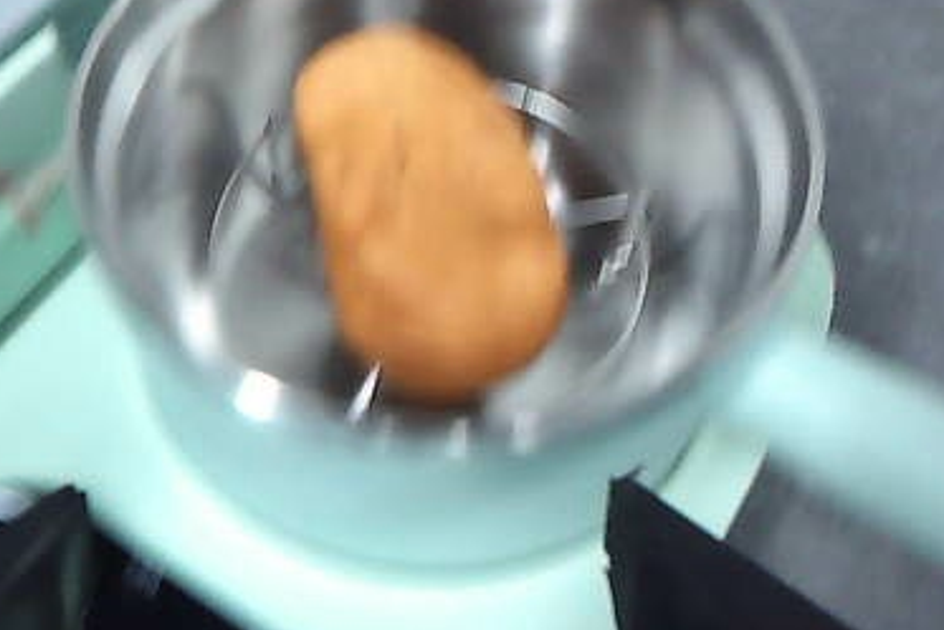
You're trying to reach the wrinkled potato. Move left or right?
It's right for the wrinkled potato.
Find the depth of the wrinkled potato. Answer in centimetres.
It's roughly 22.7 centimetres from the lens.
